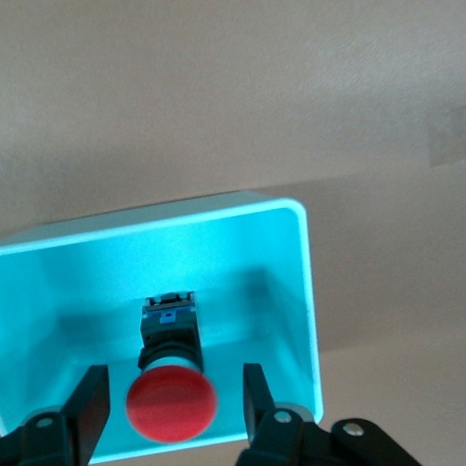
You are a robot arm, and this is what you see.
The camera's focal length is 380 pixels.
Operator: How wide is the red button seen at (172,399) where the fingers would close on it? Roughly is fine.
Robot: It's about 4 centimeters across.
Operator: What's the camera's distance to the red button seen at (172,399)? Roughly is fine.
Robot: 15 centimeters.
